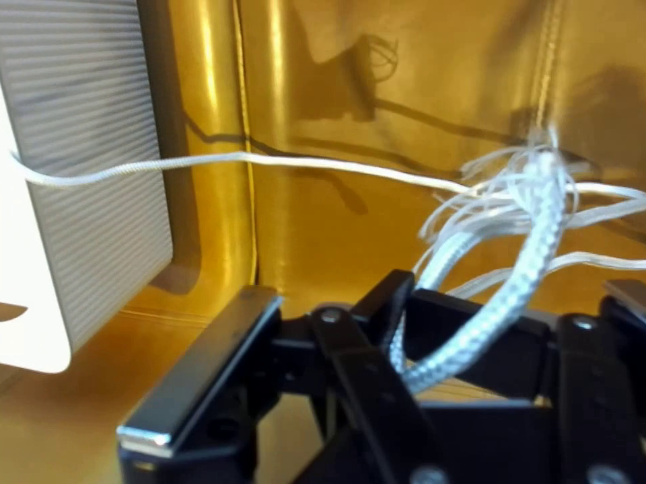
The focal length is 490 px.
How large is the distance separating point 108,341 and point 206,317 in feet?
0.326

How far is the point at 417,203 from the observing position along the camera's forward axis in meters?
0.390

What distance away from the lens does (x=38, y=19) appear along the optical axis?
284mm

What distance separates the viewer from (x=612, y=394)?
0.293ft

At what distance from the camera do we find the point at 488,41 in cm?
33.8

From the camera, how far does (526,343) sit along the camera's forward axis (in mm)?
133

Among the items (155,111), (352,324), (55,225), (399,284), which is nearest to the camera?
(352,324)

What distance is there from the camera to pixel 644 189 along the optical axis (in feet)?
1.127

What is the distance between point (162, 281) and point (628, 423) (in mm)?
440

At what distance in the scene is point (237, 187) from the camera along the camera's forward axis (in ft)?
1.384

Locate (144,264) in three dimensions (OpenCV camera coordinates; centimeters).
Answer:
(-15.1, 1.9, 41.3)

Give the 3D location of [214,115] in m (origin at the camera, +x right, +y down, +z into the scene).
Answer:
(-0.088, -0.104, 0.401)

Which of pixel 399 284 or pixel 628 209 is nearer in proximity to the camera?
pixel 399 284

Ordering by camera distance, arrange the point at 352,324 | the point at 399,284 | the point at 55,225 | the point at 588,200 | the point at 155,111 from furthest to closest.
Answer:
1. the point at 155,111
2. the point at 588,200
3. the point at 55,225
4. the point at 399,284
5. the point at 352,324

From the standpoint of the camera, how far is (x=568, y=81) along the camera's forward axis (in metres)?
0.333

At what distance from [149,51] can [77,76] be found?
9.0cm

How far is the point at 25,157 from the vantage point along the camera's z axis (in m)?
0.284

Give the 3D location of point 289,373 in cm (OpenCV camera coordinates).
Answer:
(-0.9, 3.5, 12.9)

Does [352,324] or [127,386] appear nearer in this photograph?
[352,324]

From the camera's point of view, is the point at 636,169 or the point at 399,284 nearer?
the point at 399,284

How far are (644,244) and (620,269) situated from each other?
24 millimetres

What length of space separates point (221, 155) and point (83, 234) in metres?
0.129

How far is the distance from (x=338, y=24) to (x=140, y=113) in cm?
16.8
